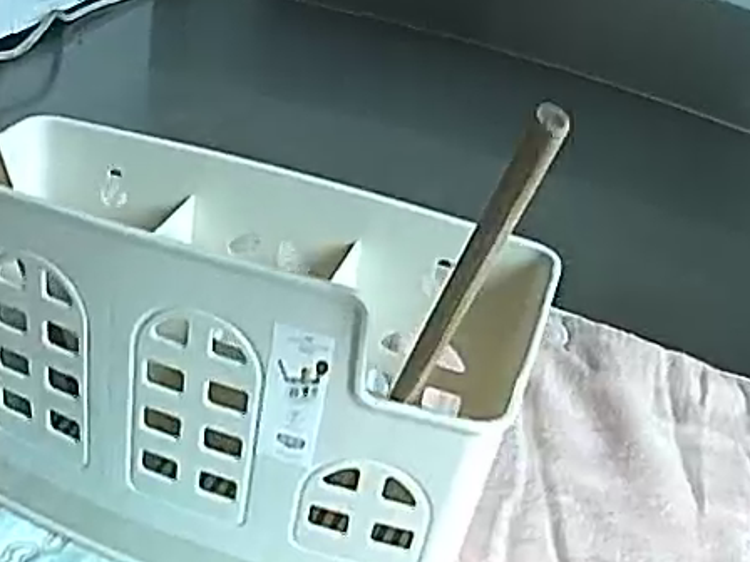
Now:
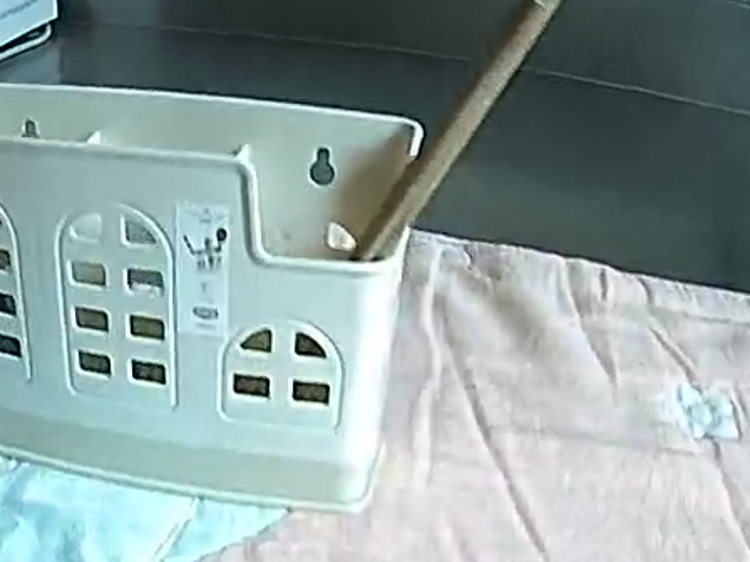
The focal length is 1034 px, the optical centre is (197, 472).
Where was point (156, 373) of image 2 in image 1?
[226, 488]
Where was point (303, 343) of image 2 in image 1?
[392, 488]
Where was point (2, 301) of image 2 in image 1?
[64, 382]
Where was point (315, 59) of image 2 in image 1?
[421, 53]
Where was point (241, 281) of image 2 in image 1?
[335, 417]
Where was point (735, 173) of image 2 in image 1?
out of view
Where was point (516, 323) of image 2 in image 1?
[609, 427]
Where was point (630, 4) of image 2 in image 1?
out of view
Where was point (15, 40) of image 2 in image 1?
out of view
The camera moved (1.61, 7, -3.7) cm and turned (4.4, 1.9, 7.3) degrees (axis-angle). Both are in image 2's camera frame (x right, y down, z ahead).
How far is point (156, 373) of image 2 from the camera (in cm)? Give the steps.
In image 1: (226, 488)
Lens distortion: small
Without the rotation = (226, 488) rotated by (-4.4, -1.9, -7.3) degrees = (199, 566)
Shift in y = 566 − 373 = 193 px
Pixels from centre = 566 − 472 = 94 px
Depth = (focal length × move down − pixels from centre × move ahead) / shift = (1034 × 7 − 94 × (-3.7)) / 193 = (7238 − (-347.8)) / 193 = 7585.8 / 193 = 39.3 cm
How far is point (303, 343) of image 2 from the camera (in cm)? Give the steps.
In image 1: (392, 488)
Lens distortion: small
Without the rotation = (392, 488) rotated by (-4.4, -1.9, -7.3) degrees = (363, 544)
Shift in y = 544 − 343 = 201 px
Pixels from centre = 544 − 472 = 72 px
Depth = (focal length × move down − pixels from centre × move ahead) / shift = (1034 × 7 − 72 × (-3.7)) / 201 = (7238 − (-266.4)) / 201 = 7504.4 / 201 = 37.3 cm
